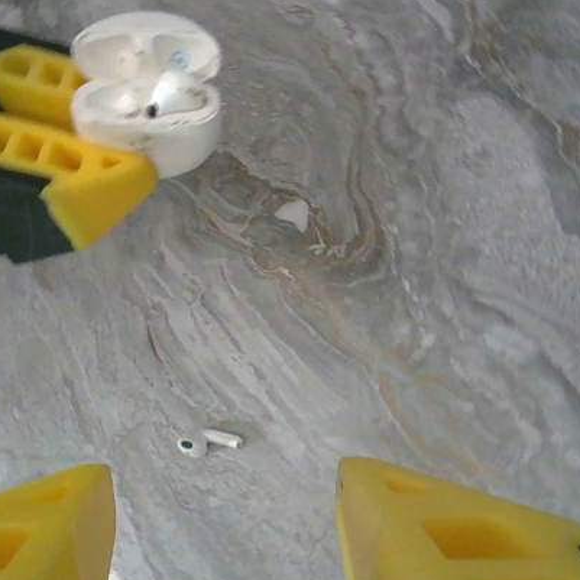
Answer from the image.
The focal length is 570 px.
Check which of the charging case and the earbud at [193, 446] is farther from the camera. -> earbud
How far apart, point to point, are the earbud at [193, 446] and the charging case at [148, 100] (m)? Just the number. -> 0.18
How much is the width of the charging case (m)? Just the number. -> 0.05
